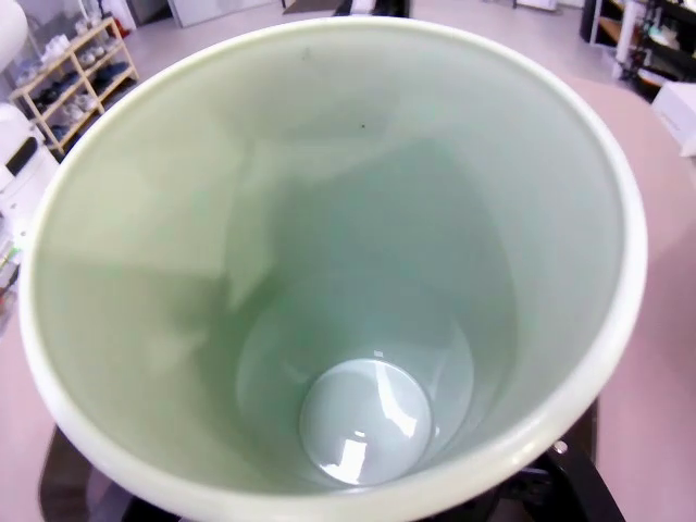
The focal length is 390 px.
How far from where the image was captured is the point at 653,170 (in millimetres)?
256

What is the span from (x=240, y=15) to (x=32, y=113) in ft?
6.975

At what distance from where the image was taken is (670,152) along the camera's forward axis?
0.268 m

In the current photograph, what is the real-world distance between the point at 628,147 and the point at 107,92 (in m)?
3.171

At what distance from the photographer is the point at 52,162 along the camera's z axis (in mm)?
422

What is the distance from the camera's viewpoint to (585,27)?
6.762 ft

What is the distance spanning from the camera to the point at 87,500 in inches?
6.69

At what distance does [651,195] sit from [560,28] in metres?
2.976

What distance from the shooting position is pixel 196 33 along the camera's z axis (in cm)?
299.3

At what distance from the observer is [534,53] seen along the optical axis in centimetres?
203.0

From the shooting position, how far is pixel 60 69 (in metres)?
1.968

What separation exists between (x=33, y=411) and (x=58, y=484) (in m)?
0.079

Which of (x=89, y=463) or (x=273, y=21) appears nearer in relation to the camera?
(x=89, y=463)

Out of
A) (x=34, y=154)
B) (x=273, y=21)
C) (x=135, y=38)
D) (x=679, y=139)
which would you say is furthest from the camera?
(x=135, y=38)

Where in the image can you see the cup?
(349, 272)

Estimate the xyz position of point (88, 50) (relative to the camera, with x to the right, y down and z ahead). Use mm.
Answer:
(-1930, -1603, 2087)

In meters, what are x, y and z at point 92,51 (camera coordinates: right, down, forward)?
(-1.902, -1.598, 2.112)

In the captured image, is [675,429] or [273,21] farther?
[273,21]
